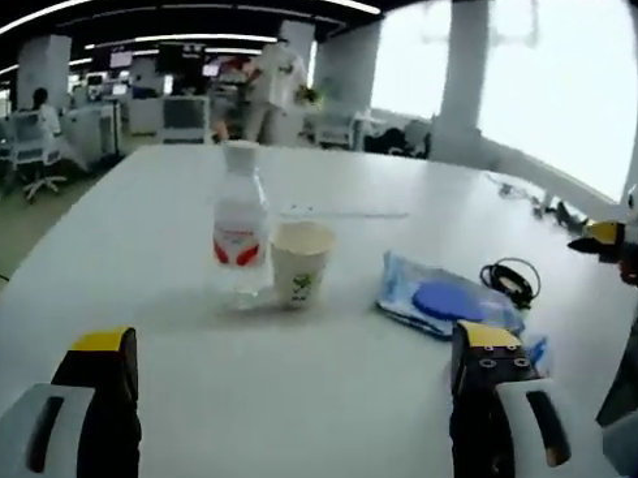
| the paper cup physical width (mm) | 57 |
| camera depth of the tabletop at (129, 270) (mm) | 323 |
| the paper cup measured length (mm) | 98 |
